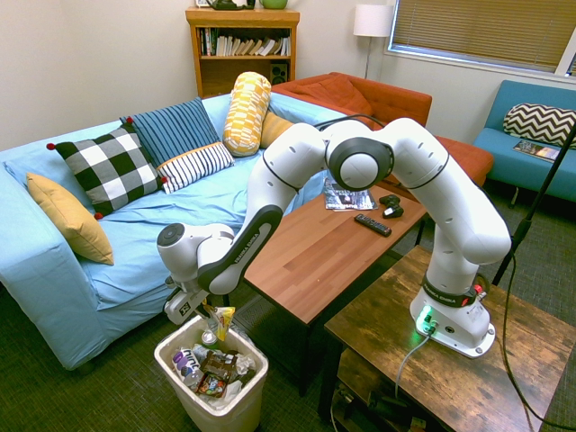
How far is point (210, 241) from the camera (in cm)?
82.3
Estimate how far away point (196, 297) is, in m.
0.941
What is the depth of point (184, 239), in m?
0.800
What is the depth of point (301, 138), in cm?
70.3
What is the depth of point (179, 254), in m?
0.805
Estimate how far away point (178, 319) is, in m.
0.907
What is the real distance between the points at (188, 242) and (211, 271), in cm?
9.6
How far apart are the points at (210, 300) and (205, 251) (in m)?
0.258
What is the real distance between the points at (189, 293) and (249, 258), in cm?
24.0
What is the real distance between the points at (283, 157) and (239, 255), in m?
0.225
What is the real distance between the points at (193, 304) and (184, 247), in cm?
21.2
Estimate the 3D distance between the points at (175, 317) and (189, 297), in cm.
5.8
